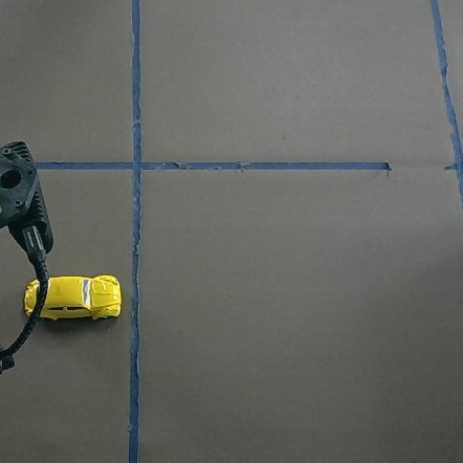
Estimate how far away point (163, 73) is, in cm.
94.4
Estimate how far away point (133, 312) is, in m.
0.830
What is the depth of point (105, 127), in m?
0.921
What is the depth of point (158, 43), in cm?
96.6
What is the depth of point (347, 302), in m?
0.839
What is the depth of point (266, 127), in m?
0.923
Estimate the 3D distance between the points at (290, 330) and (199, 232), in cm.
15.6
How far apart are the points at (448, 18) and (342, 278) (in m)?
0.406
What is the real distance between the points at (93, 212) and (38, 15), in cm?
29.9
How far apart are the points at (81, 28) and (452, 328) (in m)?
0.596
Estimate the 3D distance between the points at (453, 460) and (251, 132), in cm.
44.2
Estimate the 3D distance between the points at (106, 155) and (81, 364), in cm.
25.9
